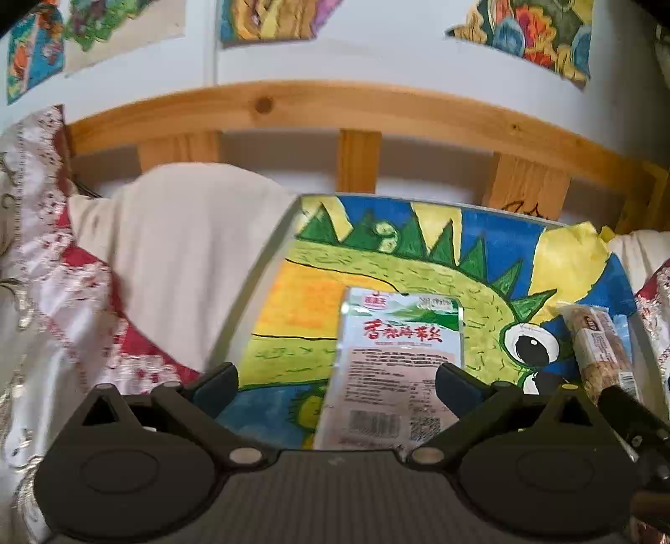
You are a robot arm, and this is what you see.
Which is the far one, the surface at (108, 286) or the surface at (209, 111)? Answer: the surface at (209, 111)
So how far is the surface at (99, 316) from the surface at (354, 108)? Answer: 30.9 centimetres
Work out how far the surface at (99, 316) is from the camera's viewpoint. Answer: 19.1 centimetres
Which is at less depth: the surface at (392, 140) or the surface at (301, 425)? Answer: the surface at (301, 425)
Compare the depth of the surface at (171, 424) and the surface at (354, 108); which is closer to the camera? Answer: the surface at (171, 424)
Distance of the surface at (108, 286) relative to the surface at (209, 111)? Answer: 22.0 centimetres
